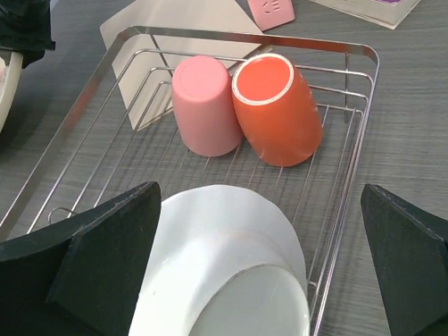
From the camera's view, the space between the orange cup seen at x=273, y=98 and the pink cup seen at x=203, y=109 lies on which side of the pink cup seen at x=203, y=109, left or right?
Right
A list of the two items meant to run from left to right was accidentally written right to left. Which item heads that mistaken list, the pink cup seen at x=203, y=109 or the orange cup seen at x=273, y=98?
The orange cup
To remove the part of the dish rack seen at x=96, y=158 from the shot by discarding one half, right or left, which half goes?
Left
